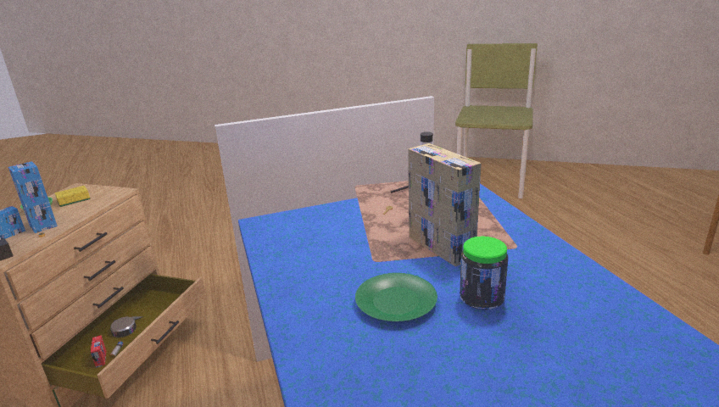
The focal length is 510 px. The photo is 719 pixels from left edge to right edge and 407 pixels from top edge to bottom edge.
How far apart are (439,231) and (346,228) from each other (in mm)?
269

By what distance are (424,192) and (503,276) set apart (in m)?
0.273

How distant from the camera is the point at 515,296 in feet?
3.215

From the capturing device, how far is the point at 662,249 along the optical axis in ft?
8.068

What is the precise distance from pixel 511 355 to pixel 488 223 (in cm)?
47.4

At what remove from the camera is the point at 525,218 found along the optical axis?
127.2 centimetres

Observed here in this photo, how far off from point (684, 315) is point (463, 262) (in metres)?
1.579

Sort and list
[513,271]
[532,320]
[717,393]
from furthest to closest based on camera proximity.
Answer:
[513,271]
[532,320]
[717,393]

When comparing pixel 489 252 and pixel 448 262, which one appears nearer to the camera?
pixel 489 252

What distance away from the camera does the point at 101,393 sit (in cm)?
159.3

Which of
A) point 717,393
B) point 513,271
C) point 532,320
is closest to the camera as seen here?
point 717,393

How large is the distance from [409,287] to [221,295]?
149.4 cm

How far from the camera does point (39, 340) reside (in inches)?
62.28

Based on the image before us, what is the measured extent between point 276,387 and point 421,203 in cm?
100.5

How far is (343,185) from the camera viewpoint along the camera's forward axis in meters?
1.720

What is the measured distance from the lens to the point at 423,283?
1011mm

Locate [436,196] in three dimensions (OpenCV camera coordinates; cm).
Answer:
(16.3, -1.5, 107.6)

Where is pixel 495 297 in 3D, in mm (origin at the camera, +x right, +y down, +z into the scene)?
(251, 173, 930)

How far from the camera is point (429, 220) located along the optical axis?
3.678ft

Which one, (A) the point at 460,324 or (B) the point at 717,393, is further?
(A) the point at 460,324

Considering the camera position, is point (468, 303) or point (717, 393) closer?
point (717, 393)

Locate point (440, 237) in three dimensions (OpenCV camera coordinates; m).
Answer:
(0.177, 0.075, 1.103)

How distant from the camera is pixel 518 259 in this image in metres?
1.098
